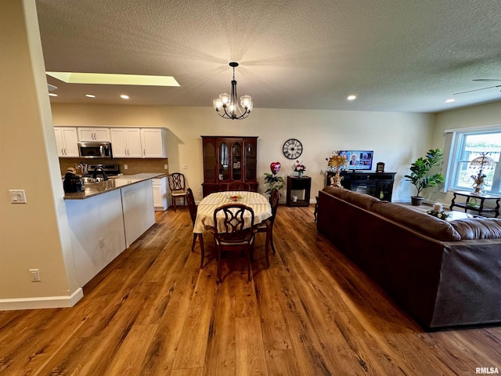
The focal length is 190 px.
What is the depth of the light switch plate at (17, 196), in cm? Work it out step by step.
Opposite edges: (10, 196), (25, 196)
Real span ≈ 13.0 cm
Span in the image = 25 - 10 = 15 px
Distance from the camera = focal length * real span / span in the image = 190 * 13.0 / 15 = 164.7 cm
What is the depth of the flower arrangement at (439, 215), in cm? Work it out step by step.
Opposite edges: (428, 210), (448, 217)
Real span ≈ 28.1 cm
Span in the image = sqrt((448 - 428)^2 + (217 - 210)^2) = 21 px
Distance from the camera = focal length * real span / span in the image = 190 * 28.1 / 21 = 254.2 cm
